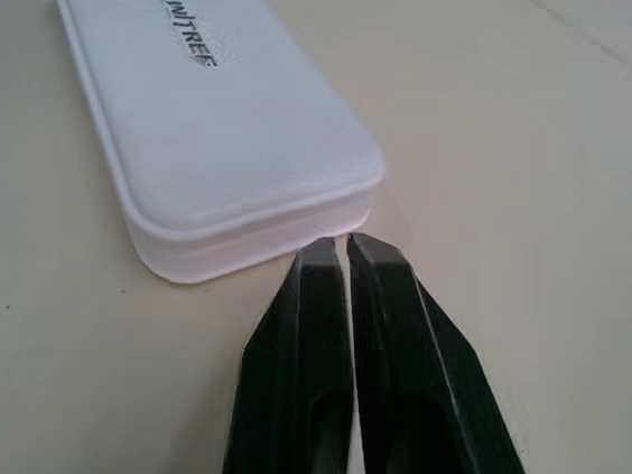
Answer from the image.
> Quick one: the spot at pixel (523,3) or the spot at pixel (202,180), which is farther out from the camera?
the spot at pixel (523,3)
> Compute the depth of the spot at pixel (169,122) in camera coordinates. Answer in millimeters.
The spot at pixel (169,122) sits about 126 mm away.
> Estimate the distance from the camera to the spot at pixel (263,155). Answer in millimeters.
The spot at pixel (263,155) sits about 123 mm away.
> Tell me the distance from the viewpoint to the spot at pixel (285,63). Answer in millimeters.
Roughly 155 mm from the viewpoint.
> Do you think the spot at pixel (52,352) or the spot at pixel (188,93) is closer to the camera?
The spot at pixel (52,352) is the nearer one.
